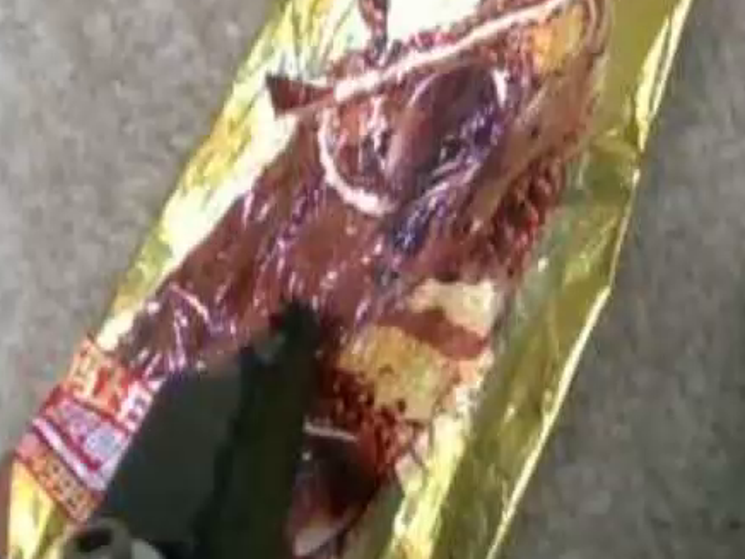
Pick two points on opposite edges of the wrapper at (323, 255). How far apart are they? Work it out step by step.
Actual size: about 6.7 cm
Edge pixels: (174, 191), (574, 364)
Size in pixels = sqrt((574 - 174)^2 + (364 - 191)^2) = 436 px
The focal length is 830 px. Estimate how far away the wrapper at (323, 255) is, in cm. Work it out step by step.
Depth = focal length * actual size / size in pixels = 830 * 6.7 / 436 = 12.8 cm
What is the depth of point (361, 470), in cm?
12.2
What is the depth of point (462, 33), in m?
0.128
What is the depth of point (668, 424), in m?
0.120
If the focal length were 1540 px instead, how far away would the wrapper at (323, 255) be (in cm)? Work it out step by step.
Depth = focal length * actual size / size in pixels = 1540 * 6.7 / 436 = 23.7 cm
